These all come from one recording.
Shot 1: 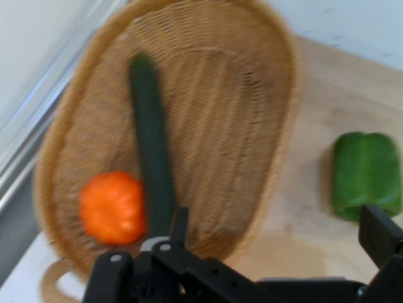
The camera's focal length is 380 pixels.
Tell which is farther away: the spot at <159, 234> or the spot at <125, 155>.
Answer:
spot at <125, 155>
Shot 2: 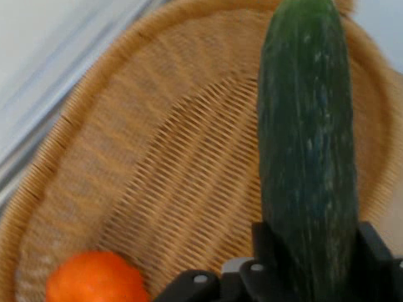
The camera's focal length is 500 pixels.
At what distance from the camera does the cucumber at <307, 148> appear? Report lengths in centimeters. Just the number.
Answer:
15.5
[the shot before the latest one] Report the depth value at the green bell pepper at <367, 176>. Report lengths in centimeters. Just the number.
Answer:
34.9
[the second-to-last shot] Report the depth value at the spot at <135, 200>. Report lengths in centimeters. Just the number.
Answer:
40.5
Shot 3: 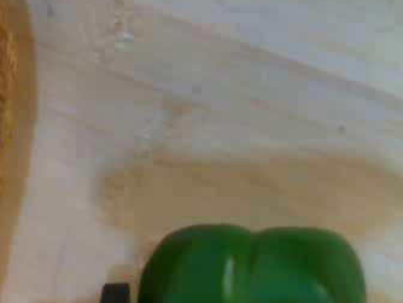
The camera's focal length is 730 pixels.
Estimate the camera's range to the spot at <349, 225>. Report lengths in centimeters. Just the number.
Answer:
23.7
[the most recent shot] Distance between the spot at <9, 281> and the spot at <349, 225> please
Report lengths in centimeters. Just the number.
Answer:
11.7
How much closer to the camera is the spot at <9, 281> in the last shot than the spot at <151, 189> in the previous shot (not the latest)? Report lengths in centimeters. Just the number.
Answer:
20.5
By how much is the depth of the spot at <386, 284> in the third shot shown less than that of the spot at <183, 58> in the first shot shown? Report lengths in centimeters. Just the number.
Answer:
27.5
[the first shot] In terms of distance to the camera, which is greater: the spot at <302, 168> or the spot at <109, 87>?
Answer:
spot at <109, 87>
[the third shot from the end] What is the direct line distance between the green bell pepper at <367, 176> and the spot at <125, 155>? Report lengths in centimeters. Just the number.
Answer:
28.3
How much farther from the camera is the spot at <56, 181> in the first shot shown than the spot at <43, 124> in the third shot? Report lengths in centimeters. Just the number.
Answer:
19.4
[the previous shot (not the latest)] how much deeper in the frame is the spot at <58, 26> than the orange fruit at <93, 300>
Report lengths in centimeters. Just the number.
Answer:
22.3
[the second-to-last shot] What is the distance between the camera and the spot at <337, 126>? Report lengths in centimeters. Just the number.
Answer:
15.6
